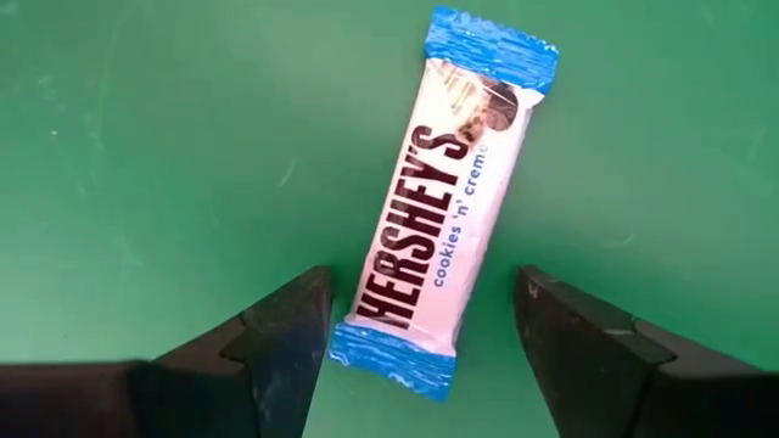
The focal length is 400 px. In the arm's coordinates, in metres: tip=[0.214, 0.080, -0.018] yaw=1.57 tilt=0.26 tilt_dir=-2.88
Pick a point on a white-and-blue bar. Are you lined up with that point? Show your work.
White-and-blue bar: at (444, 194)
Where the gripper would land: (425, 284)
Gap right in the image ≈ 0.005 m
Gap up in the image ≈ 0.025 m
Image right, in the arm's axes = (cos(yaw), sin(yaw)) = (cos(1.57), sin(1.57)) = (0.001, 1.000)
Image up, in the arm's axes = (-sin(yaw), cos(yaw)) = (-1.000, 0.001)
Move = gap right · image right + gap up · image up = 0.005 · (0.001, 1.000) + 0.025 · (-1.000, 0.001) = (-0.025, 0.005) m
New position = tip + move = (0.214, 0.080) + (-0.025, 0.005) = (0.189, 0.085) m
Length of the move = √((-0.025)² + 0.005²) = 0.025 m
Lined up (within 0.02 m)? 0.025 ≥ 0.02, so no
